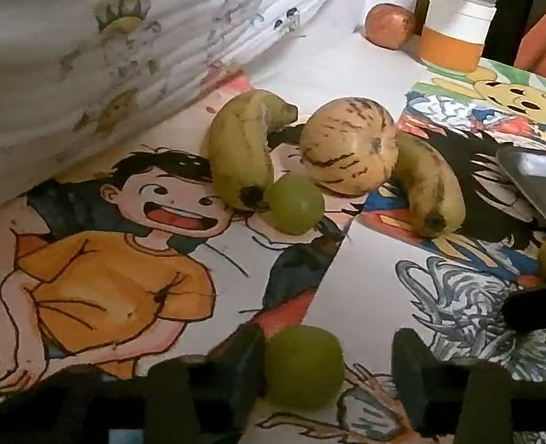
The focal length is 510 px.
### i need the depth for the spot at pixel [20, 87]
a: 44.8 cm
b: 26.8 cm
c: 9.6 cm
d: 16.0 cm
d

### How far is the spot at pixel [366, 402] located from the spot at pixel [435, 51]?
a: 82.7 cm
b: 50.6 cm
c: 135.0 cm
b

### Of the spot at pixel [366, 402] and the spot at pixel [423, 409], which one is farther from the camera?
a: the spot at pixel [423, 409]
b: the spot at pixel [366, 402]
b

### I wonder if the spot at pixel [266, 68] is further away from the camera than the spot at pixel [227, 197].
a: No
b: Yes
b

